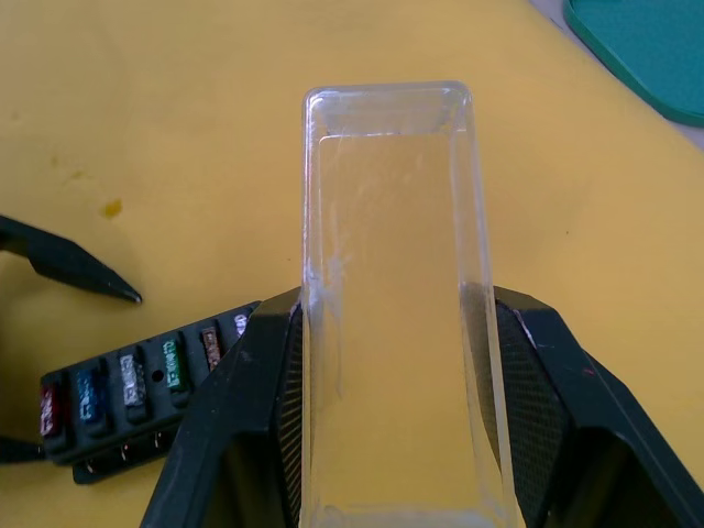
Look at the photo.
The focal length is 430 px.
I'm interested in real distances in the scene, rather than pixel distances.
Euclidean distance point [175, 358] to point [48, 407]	5 centimeters
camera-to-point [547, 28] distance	31 centimeters
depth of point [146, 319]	20 centimeters
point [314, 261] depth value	10 centimeters
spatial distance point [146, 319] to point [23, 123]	16 centimeters
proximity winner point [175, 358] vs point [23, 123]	point [175, 358]
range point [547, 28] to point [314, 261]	31 centimeters
